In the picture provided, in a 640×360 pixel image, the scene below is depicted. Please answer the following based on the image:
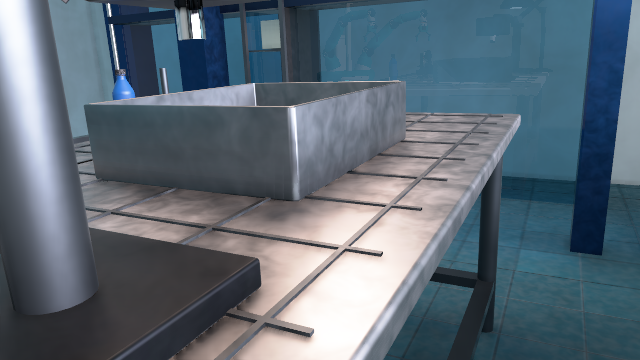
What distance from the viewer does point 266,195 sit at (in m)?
0.81

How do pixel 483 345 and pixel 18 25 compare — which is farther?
pixel 483 345

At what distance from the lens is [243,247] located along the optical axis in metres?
0.61

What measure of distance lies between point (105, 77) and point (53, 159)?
630.4 cm

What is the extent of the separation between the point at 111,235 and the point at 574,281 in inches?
88.42

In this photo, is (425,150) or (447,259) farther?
(447,259)

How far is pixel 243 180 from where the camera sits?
82.3 centimetres

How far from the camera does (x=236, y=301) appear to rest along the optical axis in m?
0.46

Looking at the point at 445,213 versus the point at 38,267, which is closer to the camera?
the point at 38,267

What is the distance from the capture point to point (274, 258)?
57.4 centimetres

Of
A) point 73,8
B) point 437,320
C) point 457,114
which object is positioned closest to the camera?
point 457,114

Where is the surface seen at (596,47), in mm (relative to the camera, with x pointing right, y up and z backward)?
(1332, 638, -2272)

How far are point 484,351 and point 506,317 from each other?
0.28 meters

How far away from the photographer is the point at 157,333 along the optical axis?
37.0 cm

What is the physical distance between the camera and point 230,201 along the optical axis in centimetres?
81.1

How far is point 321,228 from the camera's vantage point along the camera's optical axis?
2.185 feet

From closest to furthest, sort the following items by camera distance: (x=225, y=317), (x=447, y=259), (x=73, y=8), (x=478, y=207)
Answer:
(x=225, y=317) < (x=447, y=259) < (x=478, y=207) < (x=73, y=8)

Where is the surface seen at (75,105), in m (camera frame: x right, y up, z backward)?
(-2.987, 0.910, -5.762)

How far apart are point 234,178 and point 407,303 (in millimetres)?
435

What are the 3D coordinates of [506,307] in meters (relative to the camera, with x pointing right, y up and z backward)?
(0.805, -0.550, -2.035)

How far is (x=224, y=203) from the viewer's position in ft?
2.63

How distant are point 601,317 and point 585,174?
0.80 meters

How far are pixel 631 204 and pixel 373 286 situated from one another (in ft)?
11.35
